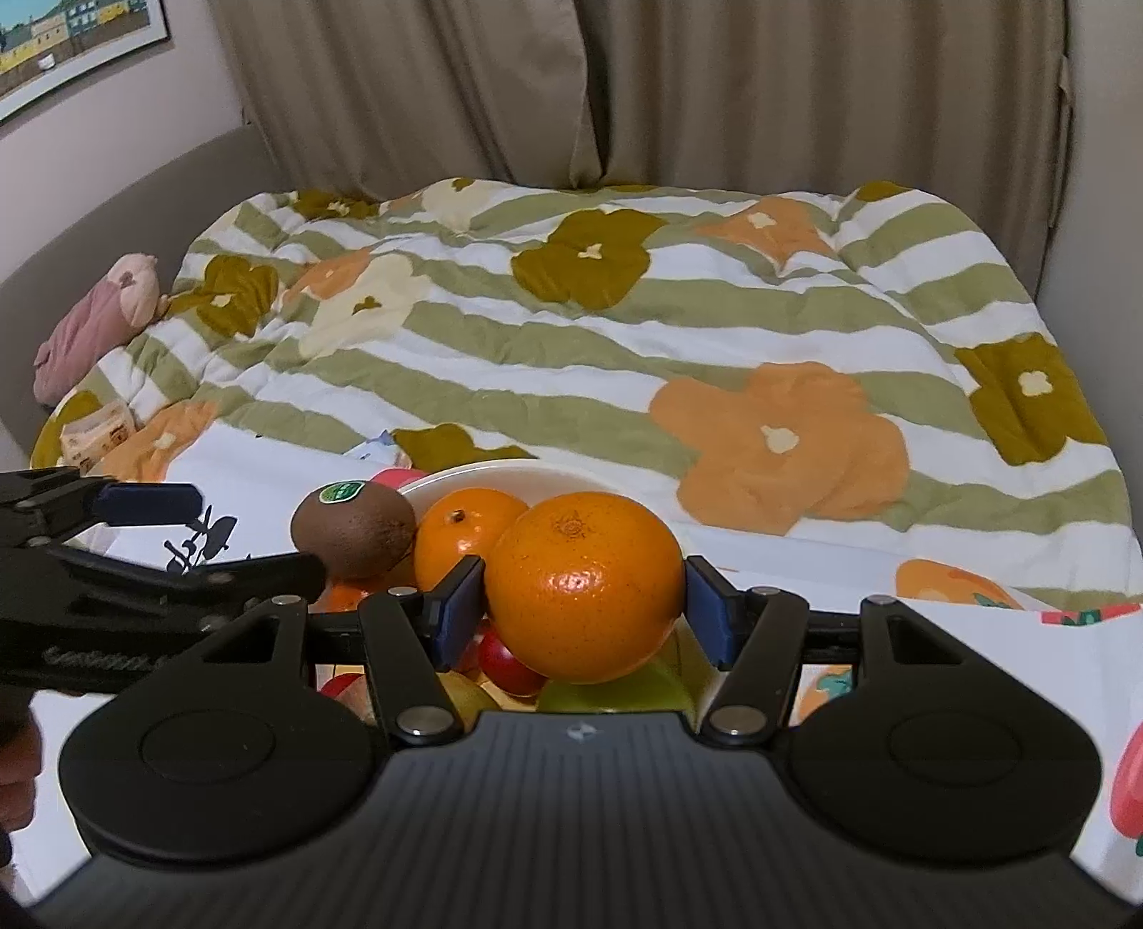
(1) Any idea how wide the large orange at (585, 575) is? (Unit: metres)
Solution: 0.049m
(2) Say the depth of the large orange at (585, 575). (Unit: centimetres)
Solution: 11.9cm
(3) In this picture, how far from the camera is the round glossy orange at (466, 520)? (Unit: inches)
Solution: 8.8in
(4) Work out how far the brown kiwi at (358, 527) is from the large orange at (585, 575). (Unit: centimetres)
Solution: 13.1cm
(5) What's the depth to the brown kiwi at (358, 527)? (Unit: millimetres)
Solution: 210mm
